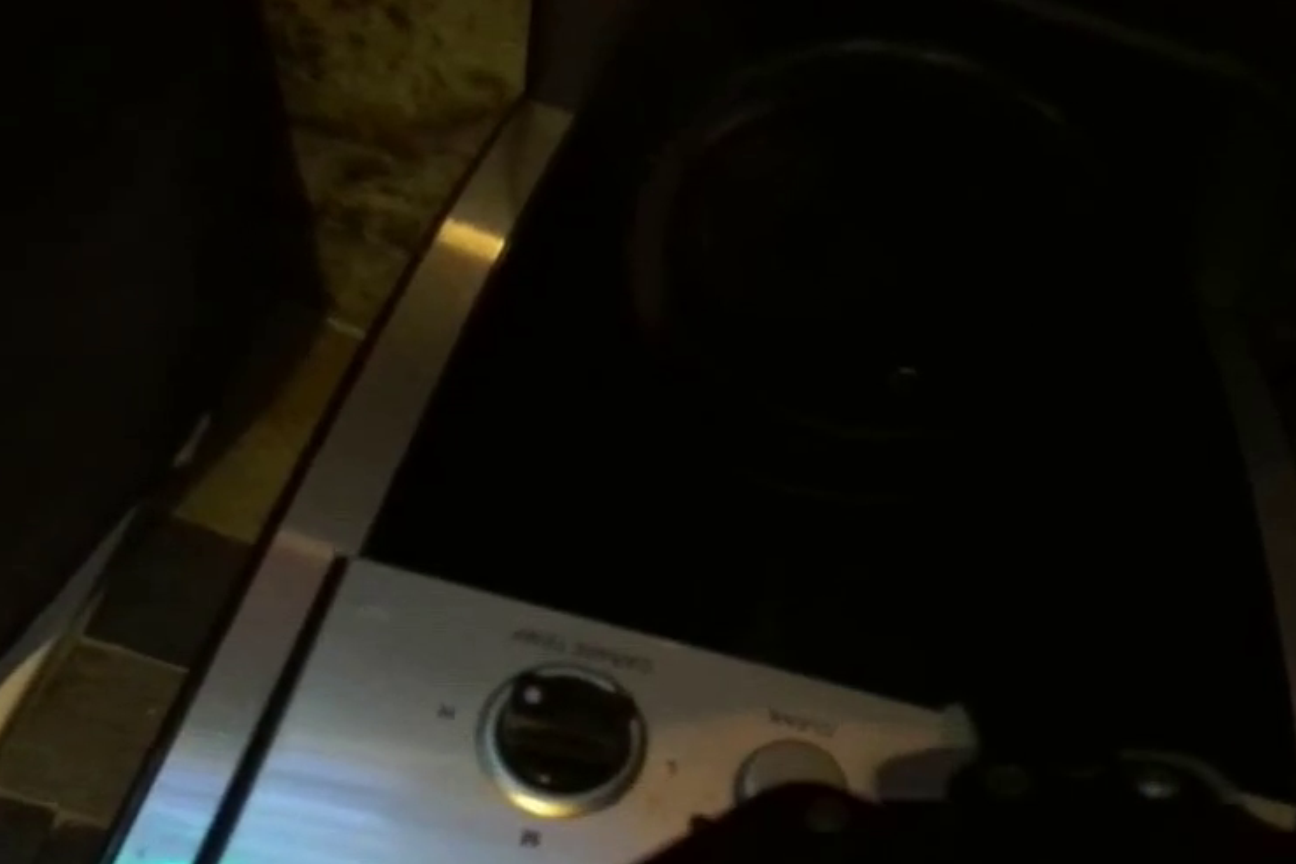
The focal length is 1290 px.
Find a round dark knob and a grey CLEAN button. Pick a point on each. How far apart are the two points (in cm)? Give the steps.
Round dark knob: pixel (566, 736), depth ≈ 15.5 cm
Grey CLEAN button: pixel (784, 754), depth ≈ 16.0 cm
Difference across the image ≈ 2.6 cm
Depth difference = 16.0 - 15.5 = 0.5 cm
Straight-line distance = √(difference across the image² + depth difference²) = √(2.6² + 0.5²) = 2.6 cm
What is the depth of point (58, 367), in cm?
33.3
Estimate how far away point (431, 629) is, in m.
0.163
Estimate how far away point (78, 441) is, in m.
0.347
